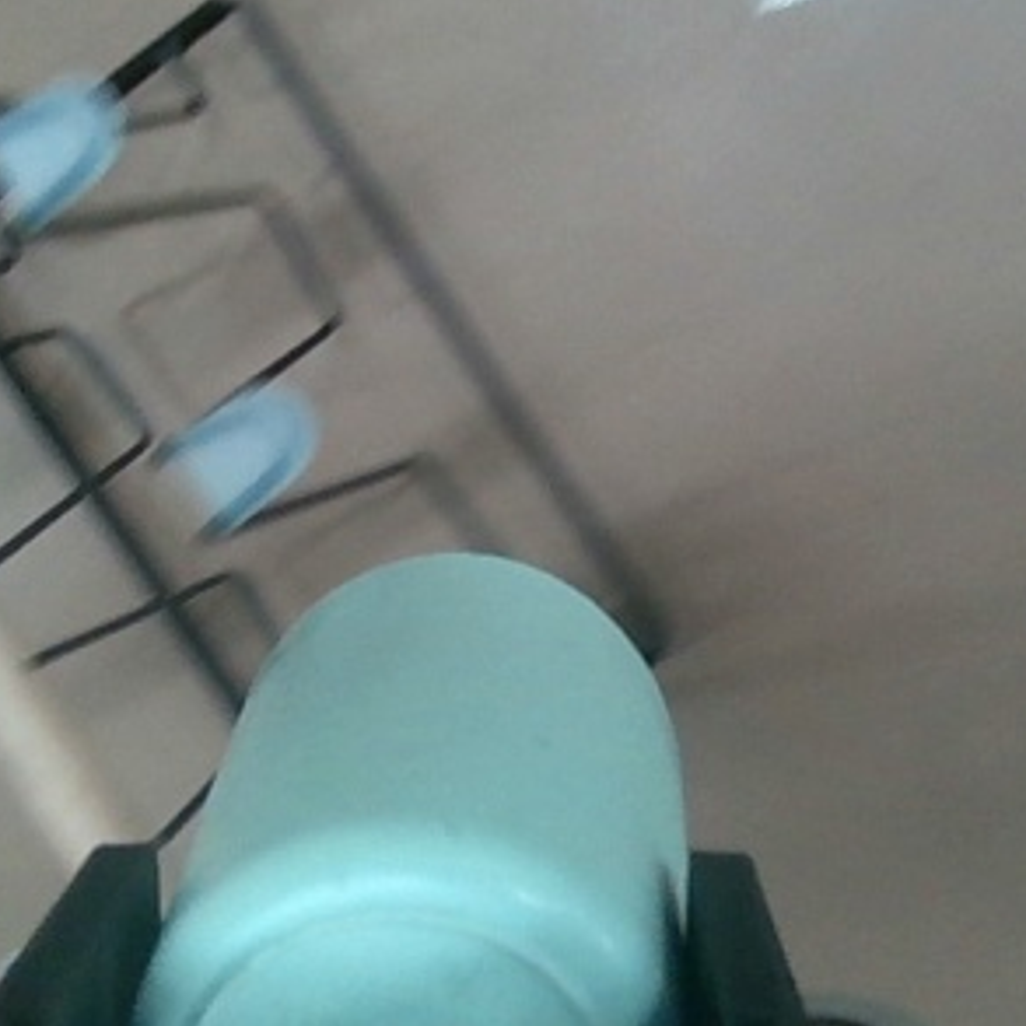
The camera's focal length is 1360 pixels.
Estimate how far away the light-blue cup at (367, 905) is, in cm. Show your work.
Actual size ≈ 5.3 cm
Edge pixels: (173, 905), (681, 905)
Size in the image = 681 - 173 = 508 px
Depth = focal length × actual size / size in the image = 1360 × 5.3 / 508 = 14.2 cm
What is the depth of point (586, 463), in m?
0.394
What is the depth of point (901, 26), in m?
0.353
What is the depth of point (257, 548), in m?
0.422
